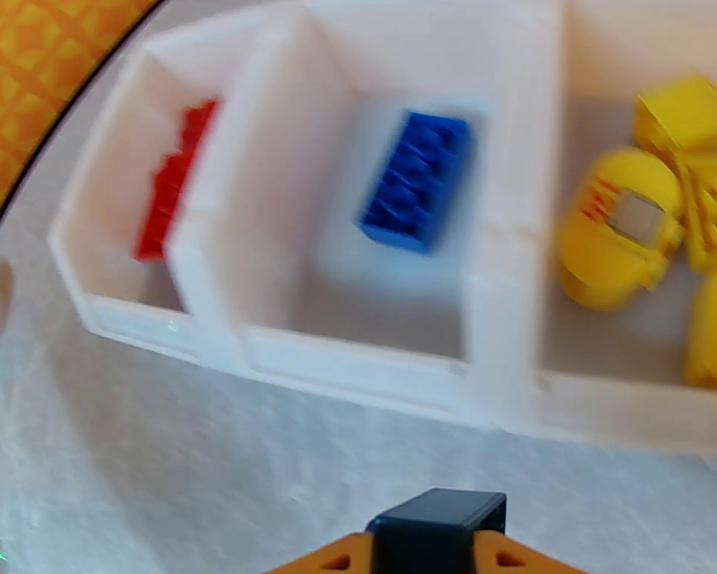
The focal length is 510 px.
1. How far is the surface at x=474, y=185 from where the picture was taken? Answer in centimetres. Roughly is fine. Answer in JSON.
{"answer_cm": 24}
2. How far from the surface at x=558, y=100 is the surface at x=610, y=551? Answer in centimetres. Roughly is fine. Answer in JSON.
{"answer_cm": 18}
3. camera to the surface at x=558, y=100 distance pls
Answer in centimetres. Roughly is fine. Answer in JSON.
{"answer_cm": 15}
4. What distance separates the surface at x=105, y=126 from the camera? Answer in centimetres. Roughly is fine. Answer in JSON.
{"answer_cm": 26}
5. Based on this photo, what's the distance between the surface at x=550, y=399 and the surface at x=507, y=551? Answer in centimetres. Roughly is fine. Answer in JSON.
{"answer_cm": 9}
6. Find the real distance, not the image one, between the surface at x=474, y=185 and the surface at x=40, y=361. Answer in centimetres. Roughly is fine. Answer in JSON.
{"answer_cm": 34}
